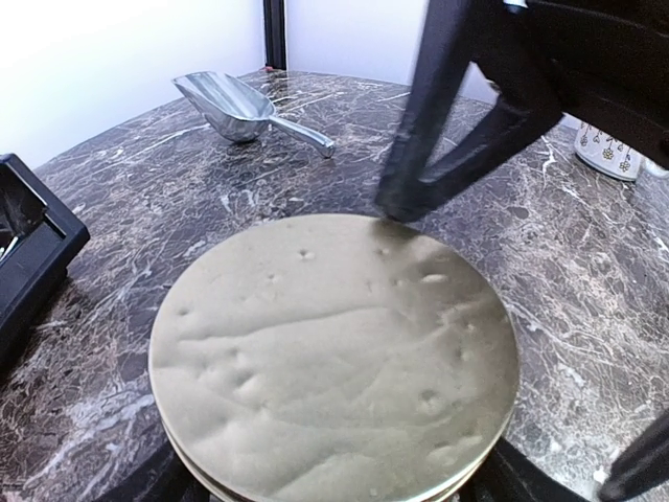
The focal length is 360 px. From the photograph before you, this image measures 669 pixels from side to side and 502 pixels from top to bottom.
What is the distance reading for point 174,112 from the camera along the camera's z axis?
16.11 inches

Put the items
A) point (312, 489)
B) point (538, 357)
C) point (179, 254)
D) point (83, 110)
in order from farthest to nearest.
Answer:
1. point (83, 110)
2. point (179, 254)
3. point (538, 357)
4. point (312, 489)

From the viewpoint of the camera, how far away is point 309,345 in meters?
0.070

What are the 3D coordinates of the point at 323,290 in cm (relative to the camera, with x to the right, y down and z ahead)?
(-0.1, 0.9, 8.2)

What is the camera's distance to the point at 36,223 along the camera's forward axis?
0.473 feet

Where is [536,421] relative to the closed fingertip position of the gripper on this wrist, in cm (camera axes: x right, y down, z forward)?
(8.0, 1.2, 2.1)

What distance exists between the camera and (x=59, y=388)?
4.82 inches

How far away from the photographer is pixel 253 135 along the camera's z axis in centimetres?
30.2

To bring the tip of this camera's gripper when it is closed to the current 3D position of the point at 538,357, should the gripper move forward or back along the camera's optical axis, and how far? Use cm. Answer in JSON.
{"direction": "forward", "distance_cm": 4.4}

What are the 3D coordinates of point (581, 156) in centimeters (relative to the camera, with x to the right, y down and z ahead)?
(26.5, -9.9, 29.9)

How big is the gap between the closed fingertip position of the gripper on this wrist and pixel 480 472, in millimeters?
41

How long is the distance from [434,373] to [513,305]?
0.121 meters

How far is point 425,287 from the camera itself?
0.272 ft

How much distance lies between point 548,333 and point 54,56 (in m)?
0.539

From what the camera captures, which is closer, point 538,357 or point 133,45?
point 538,357

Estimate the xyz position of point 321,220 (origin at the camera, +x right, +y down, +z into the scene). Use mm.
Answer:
(-1, -9, 103)

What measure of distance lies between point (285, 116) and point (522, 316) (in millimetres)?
312

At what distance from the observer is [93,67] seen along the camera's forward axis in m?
0.357

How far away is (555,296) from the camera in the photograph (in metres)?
0.164

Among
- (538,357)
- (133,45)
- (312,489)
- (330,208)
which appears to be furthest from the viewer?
(133,45)

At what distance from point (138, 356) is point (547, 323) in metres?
0.191

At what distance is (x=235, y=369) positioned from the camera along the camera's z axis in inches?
2.54

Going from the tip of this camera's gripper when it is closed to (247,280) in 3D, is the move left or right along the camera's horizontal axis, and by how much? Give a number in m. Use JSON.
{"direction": "left", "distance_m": 0.021}

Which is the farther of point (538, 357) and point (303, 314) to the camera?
point (538, 357)

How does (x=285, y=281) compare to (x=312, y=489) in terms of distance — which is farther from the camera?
(x=285, y=281)

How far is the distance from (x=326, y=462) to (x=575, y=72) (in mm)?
129

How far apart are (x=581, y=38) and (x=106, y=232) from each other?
0.267 m
